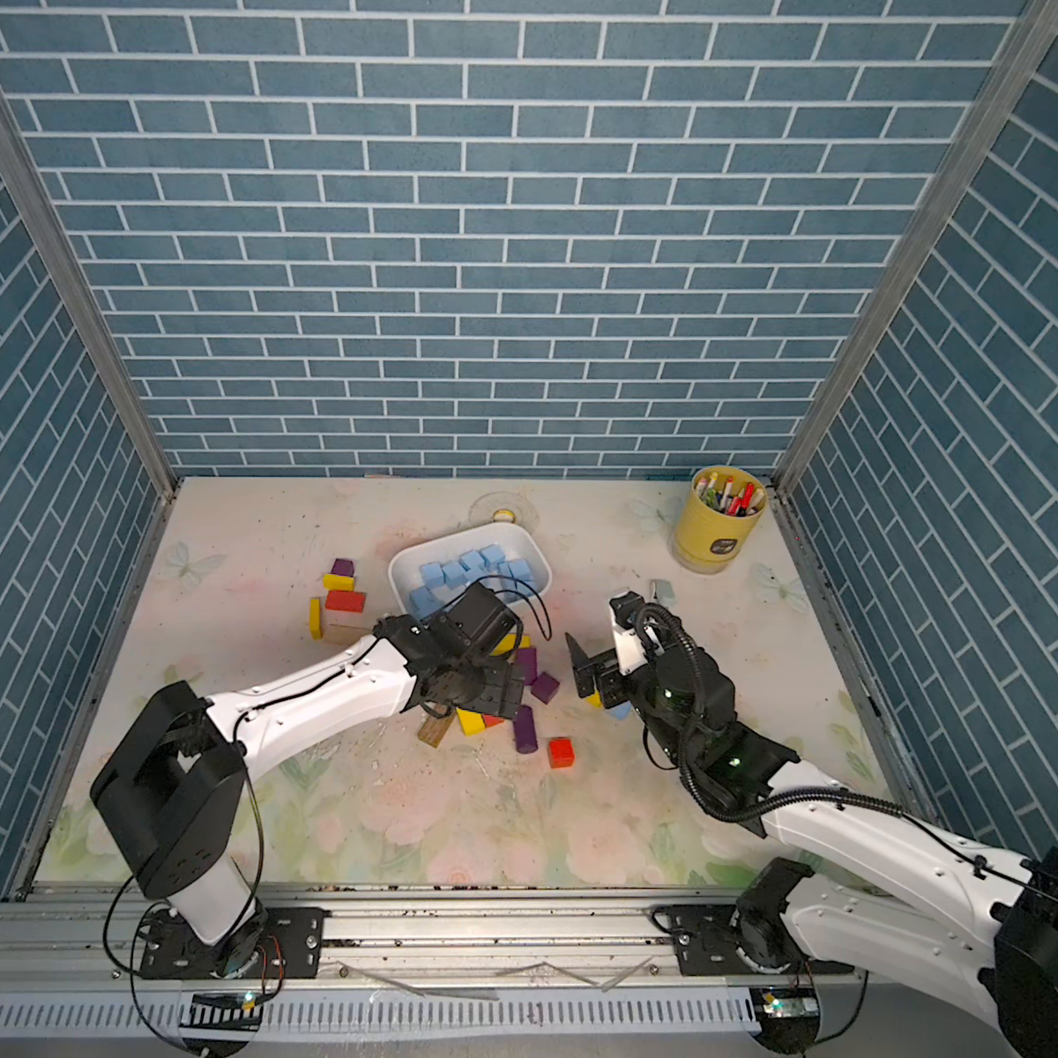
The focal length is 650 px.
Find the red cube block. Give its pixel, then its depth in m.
(561, 749), 0.881 m
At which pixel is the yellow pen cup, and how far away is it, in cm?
(725, 503), 106.8 cm
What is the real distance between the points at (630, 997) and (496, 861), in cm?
20.0
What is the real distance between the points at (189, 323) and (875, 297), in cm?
104.1
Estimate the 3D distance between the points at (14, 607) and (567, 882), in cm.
78.8
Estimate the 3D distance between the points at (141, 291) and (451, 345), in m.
0.469
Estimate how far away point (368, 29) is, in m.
0.725
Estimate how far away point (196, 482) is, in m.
1.241
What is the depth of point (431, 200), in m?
0.874
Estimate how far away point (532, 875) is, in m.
0.804
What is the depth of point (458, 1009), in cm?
71.5
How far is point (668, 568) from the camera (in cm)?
111.9
